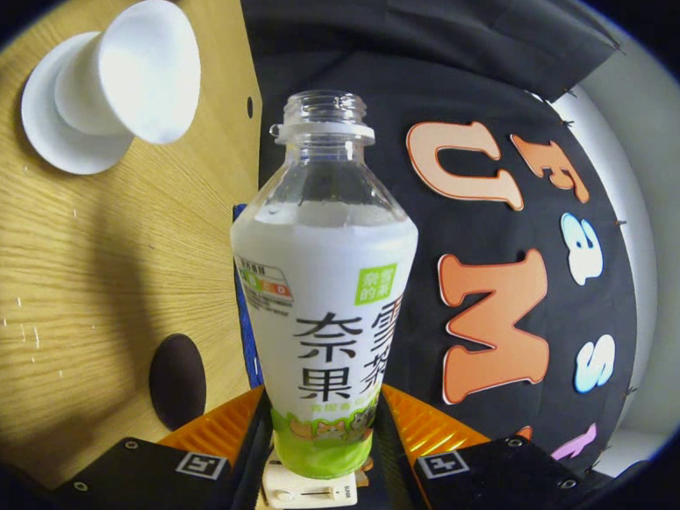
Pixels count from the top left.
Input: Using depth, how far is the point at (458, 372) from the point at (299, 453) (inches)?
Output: approx. 19.5in
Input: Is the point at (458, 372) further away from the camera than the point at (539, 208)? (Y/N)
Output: N
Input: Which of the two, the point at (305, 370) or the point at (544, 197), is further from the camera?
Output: the point at (544, 197)
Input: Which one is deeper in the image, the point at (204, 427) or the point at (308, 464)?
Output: the point at (308, 464)
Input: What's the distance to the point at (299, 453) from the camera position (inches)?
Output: approx. 4.2in
